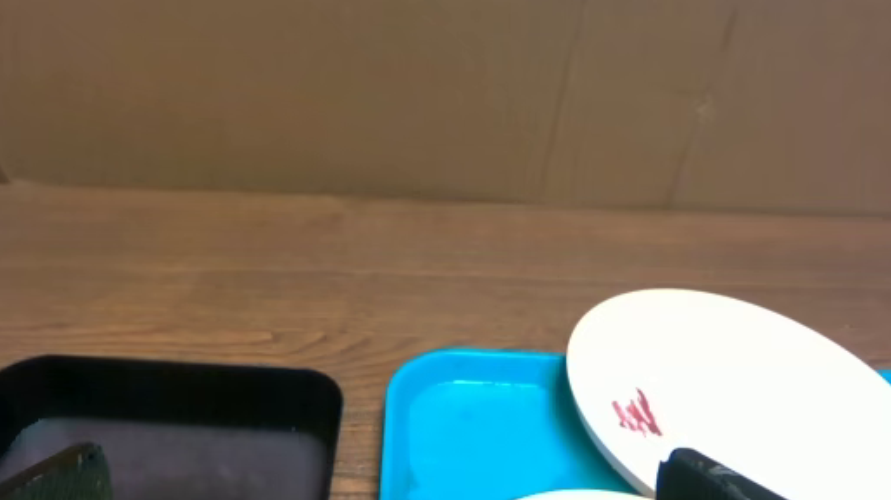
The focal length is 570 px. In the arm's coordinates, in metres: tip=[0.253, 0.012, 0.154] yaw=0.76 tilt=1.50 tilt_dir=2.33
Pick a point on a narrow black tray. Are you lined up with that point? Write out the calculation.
Narrow black tray: at (214, 434)
Where the gripper would land, going straight down: below the image
Gap right in the image ≈ -0.087 m
Gap up in the image ≈ 0.158 m
Image right, in the arm's axes = (cos(yaw), sin(yaw)) = (cos(0.76), sin(0.76)) = (0.725, 0.689)
Image up, in the arm's axes = (-sin(yaw), cos(yaw)) = (-0.689, 0.725)
Move = gap right × image right + gap up × image up = -0.087 × (0.725, 0.689) + 0.158 × (-0.689, 0.725) = (-0.172, 0.055) m
New position = tip + move = (0.253, 0.012) + (-0.172, 0.055) = (0.081, 0.067) m
Length of the move = √((-0.172)² + 0.055²) = 0.181 m
Lined up (within 0.02 m)? 0.181 ≥ 0.02, so no
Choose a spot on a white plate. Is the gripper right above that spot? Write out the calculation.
White plate: at (726, 384)
Where the gripper would land, going straight down: below the image
Gap right in the image ≈ 0.223 m
Gap up in the image ≈ 0.205 m
Image right, in the arm's axes = (cos(yaw), sin(yaw)) = (cos(0.76), sin(0.76)) = (0.725, 0.689)
Image up, in the arm's axes = (-sin(yaw), cos(yaw)) = (-0.689, 0.725)
Move = gap right × image right + gap up × image up = 0.223 × (0.725, 0.689) + 0.205 × (-0.689, 0.725) = (0.020, 0.302) m
New position = tip + move = (0.253, 0.012) + (0.020, 0.302) = (0.273, 0.314) m
Length of the move = √(0.020² + 0.302²) = 0.303 m
Lined up (within 0.02 m)? 0.303 ≥ 0.02, so no
